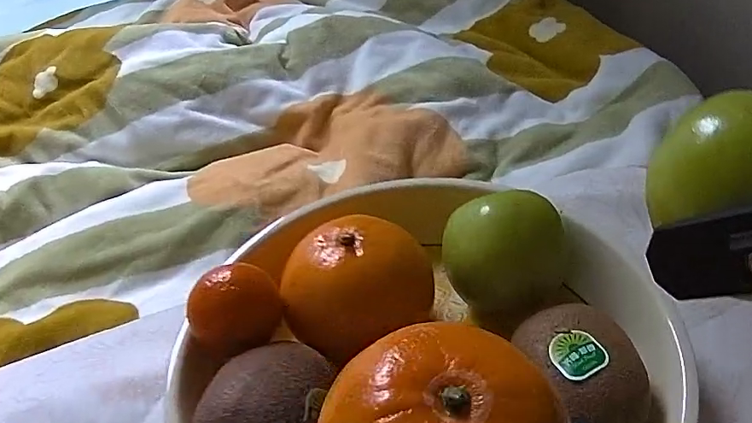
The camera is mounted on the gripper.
- estimated width of the green apple located at column 506, row 241: 51 millimeters
- dist the green apple located at column 506, row 241 to the bowl located at column 610, row 279: 52 millimeters
- the green apple located at column 506, row 241 distance from lens: 255 millimeters
